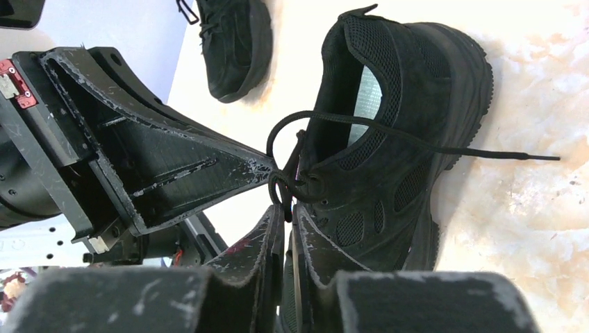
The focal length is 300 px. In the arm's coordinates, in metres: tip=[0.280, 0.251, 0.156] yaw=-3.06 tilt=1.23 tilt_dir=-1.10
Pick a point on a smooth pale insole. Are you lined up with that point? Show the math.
Smooth pale insole: at (369, 90)
Where the gripper would land if lowered straight down: (359, 214)
Offset right in the picture ≈ 0.010 m
Offset up in the picture ≈ 0.083 m
Picture right, in the arm's axes = (cos(yaw), sin(yaw)) = (cos(-3.06), sin(-3.06)) = (-0.997, -0.082)
Picture up, in the arm's axes = (-sin(yaw), cos(yaw)) = (0.082, -0.997)
Move = offset right · picture right + offset up · picture up = 0.010 · (-0.997, -0.082) + 0.083 · (0.082, -0.997) = (-0.003, -0.084) m
Goal = tip + move = (0.280, 0.251) + (-0.003, -0.084) = (0.277, 0.167) m
Distance to move = √((-0.003)² + (-0.084)²) = 0.084 m
Lined up (within 0.02 m)? 0.084 ≥ 0.02, so no
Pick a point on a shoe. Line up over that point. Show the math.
Shoe: at (236, 32)
Where the gripper would land if lowered straight down: (359, 214)
Offset right in the picture ≈ -0.187 m
Offset up in the picture ≈ 0.235 m
Picture right, in the arm's axes = (cos(yaw), sin(yaw)) = (cos(-3.06), sin(-3.06)) = (-0.997, -0.082)
Picture up, in the arm's axes = (-sin(yaw), cos(yaw)) = (0.082, -0.997)
Move = offset right · picture right + offset up · picture up = -0.187 · (-0.997, -0.082) + 0.235 · (0.082, -0.997) = (0.206, -0.219) m
Goal = tip + move = (0.280, 0.251) + (0.206, -0.219) = (0.486, 0.032) m
Distance to move = √(0.206² + (-0.219)²) = 0.301 m
Already lined up (within 0.02 m)? 0.301 ≥ 0.02, so no
